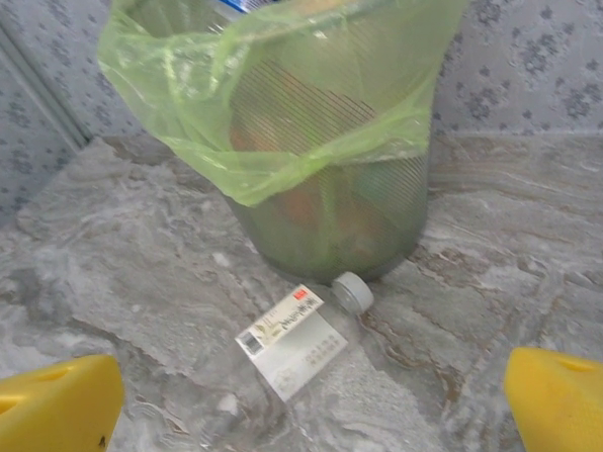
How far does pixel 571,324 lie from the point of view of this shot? Around 33.9 cm.
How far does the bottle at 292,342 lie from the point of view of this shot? Around 39.0 cm.
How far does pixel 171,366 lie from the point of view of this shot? Around 40.7 cm.
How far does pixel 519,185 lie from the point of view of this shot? Around 45.8 cm.
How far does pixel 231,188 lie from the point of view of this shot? Around 27.3 cm.
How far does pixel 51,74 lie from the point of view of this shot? Around 74.3 cm.
